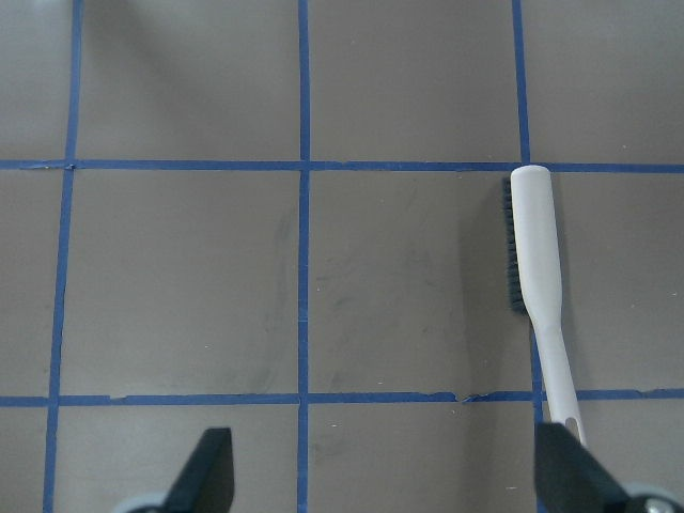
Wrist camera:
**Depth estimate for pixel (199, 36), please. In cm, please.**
53.1

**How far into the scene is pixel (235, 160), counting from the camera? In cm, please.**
51.8

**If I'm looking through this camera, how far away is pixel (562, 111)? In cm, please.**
53.7

